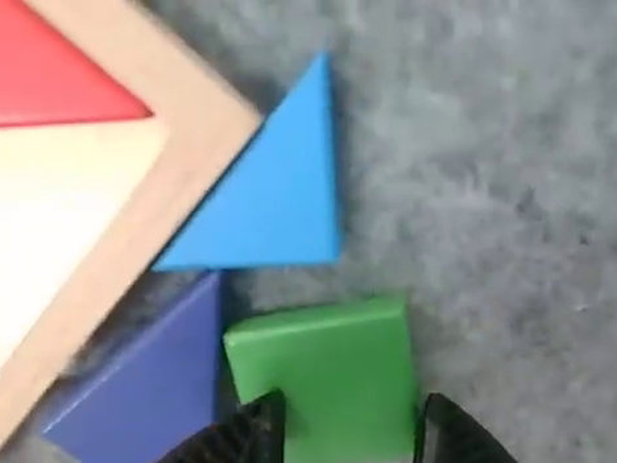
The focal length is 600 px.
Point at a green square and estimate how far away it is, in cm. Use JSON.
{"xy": [327, 376], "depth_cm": 11.6}
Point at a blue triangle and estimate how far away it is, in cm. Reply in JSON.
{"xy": [276, 198], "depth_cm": 10.1}
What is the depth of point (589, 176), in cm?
10.7
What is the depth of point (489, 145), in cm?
10.5
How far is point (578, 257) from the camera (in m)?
0.113
